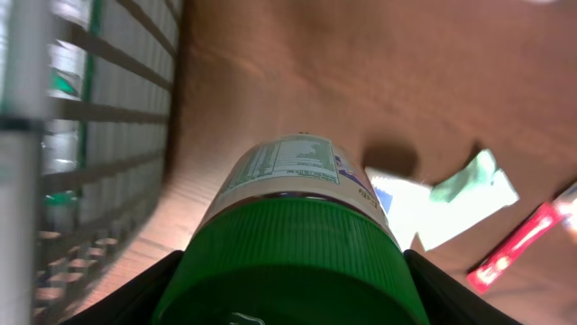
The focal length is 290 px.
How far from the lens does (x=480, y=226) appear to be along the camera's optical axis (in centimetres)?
41.3

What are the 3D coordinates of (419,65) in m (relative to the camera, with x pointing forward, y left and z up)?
(0.385, -0.170, 0.129)

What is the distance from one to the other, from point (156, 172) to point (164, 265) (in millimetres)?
289

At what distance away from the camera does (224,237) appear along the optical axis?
7.0 cm

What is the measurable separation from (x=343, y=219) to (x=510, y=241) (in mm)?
461

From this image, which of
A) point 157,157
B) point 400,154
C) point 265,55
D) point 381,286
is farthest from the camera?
point 400,154

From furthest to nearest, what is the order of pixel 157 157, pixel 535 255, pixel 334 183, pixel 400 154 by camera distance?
pixel 535 255, pixel 400 154, pixel 157 157, pixel 334 183

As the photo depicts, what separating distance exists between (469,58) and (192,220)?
427mm

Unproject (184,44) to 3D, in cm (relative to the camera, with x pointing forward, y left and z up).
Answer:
(36.2, 13.2, 14.7)

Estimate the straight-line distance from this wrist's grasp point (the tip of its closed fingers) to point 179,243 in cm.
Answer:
33.4

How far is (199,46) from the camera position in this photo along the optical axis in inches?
14.31

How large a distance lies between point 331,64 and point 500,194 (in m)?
0.28

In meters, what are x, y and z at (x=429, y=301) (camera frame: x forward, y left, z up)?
(0.071, -0.034, -0.034)

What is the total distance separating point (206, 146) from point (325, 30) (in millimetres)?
213

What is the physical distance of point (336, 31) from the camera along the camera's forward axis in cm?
37.3

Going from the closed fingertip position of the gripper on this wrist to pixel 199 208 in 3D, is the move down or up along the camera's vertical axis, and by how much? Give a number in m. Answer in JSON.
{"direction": "down", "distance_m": 0.026}

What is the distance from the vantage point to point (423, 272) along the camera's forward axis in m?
0.08

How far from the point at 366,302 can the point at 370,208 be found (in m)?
0.03

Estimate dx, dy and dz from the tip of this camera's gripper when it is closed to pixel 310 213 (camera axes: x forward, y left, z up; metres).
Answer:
(-0.023, -0.006, 0.021)

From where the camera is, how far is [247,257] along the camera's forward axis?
0.202 ft

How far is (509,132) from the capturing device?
1.320 ft

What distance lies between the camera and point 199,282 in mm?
61

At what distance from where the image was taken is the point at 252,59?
36.9 centimetres

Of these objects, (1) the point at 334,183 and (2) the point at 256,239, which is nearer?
(2) the point at 256,239

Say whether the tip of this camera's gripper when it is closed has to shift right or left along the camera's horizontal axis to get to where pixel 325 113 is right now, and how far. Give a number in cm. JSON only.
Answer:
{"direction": "right", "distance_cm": 4.7}

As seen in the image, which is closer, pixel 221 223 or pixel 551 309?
pixel 221 223
